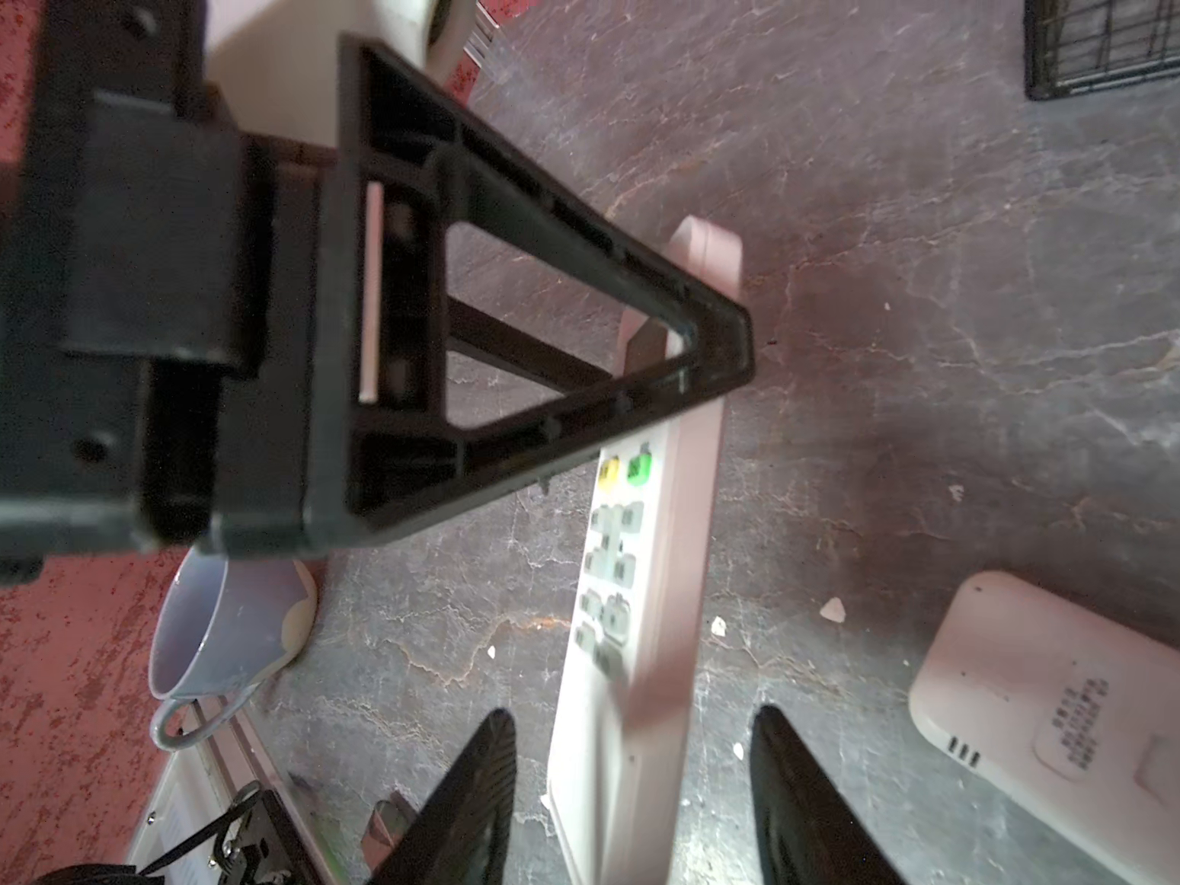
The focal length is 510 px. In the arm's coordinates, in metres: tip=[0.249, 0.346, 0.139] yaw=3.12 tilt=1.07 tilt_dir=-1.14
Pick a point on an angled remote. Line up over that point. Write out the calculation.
Angled remote: at (666, 509)
Spot straight below the gripper: (619, 737)
Error right in the picture ≈ 0.016 m
Error up in the picture ≈ 0.036 m
Picture right, in the arm's axes = (cos(yaw), sin(yaw)) = (cos(3.12), sin(3.12)) = (-1.000, 0.022)
Picture up, in the arm's axes = (-sin(yaw), cos(yaw)) = (-0.022, -1.000)
Move = error right · picture right + error up · picture up = 0.016 · (-1.000, 0.022) + 0.036 · (-0.022, -1.000) = (-0.017, -0.036) m
Target = tip + move = (0.249, 0.346) + (-0.017, -0.036) = (0.232, 0.310) m
Length of the move = √((-0.017)² + (-0.036)²) = 0.040 m
Lined up already (within 0.02 m)? 0.040 ≥ 0.02, so no
